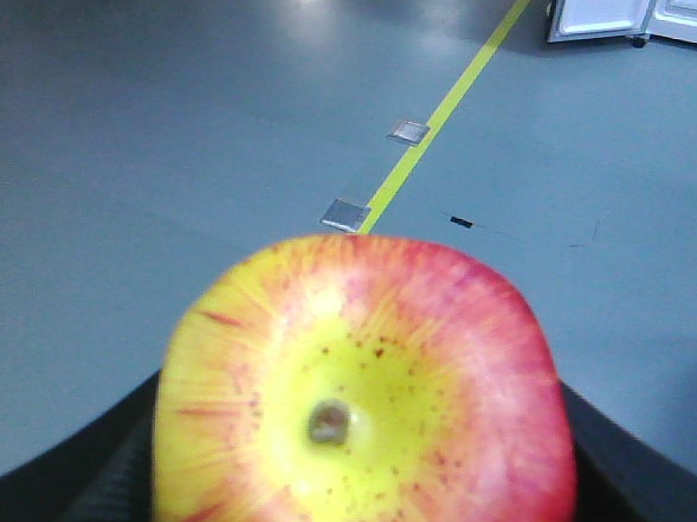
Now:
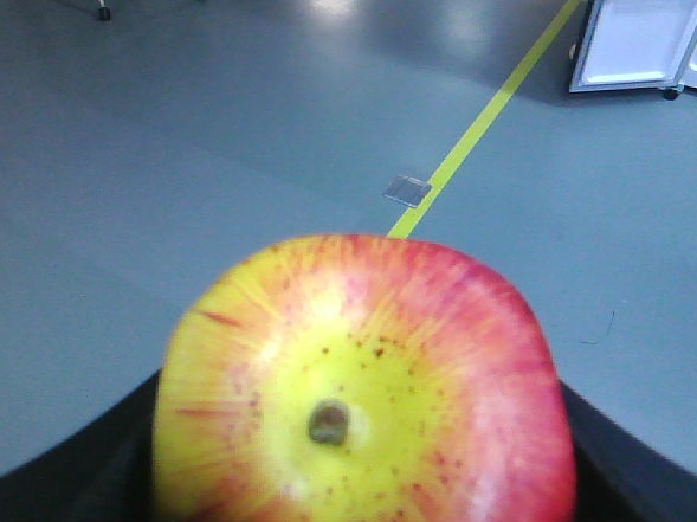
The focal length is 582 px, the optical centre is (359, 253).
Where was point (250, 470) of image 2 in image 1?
moved
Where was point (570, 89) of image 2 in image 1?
[549, 39]
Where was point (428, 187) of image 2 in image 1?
[427, 129]
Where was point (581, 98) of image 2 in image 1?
[559, 48]
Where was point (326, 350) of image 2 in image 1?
moved
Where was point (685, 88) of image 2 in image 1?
[651, 36]
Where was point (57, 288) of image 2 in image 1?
[97, 226]
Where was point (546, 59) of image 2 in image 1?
[524, 17]
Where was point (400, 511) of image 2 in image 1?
moved
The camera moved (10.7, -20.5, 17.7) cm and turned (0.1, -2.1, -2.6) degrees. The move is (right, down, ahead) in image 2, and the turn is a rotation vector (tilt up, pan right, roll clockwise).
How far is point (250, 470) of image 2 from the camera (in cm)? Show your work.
In image 1: it moved, so can't triangulate
Depth ≈ 8.4 cm
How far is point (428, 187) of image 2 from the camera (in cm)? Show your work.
In image 1: (427, 129)
Lens distortion: small
Without the rotation = (427, 129) rotated by (-0.1, 2.1, 2.6) degrees = (454, 133)
Shift in y = 133 - 187 = -54 px
Pixels from centre = 133 - 253 = -120 px
Depth = (focal length * move down - pixels from centre * move ahead) / shift = (582 * (-20.5) - (-120) * 17.7) / (-54) = (-11931 - (-2124)) / (-54) = -9807 / (-54) = 181.6 cm
